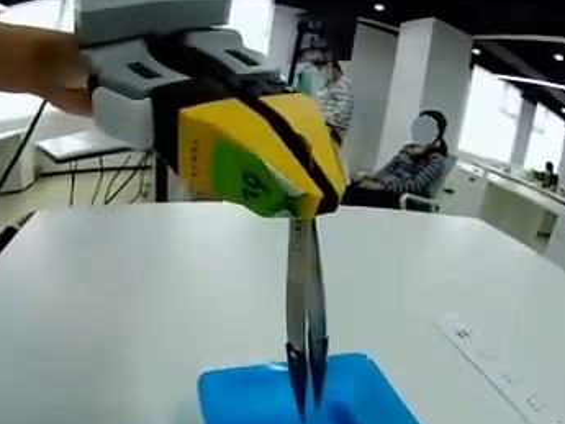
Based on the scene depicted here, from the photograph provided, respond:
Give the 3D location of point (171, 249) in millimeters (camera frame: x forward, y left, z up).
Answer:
(472, 158, -49)

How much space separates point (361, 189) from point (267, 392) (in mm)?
2040

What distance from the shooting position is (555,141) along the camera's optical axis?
16.750 ft

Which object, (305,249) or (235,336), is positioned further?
(235,336)

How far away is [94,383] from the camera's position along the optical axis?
0.725ft

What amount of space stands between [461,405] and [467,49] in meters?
4.735

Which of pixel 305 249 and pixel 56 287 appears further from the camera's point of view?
pixel 56 287

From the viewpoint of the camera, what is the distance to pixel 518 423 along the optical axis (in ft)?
0.706

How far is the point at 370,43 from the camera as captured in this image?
14.521 feet

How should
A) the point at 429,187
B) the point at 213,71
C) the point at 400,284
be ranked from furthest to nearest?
the point at 429,187
the point at 400,284
the point at 213,71

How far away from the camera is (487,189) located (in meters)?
2.655

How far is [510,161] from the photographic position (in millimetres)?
5115

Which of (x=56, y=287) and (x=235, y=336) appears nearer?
(x=235, y=336)

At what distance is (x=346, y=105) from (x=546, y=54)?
3.516 metres

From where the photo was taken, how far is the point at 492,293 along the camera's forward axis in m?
0.468

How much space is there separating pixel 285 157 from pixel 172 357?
240 mm

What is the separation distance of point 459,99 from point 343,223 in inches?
164.65

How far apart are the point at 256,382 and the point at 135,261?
292mm

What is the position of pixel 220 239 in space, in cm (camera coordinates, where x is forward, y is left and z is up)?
(52.4, 9.5, -4.1)

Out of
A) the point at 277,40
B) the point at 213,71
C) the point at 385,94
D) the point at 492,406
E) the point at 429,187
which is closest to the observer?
the point at 213,71

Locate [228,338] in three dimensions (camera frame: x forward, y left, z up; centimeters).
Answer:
(30.3, 5.2, -11.5)

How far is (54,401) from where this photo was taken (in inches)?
7.62

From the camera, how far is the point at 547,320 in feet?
1.341
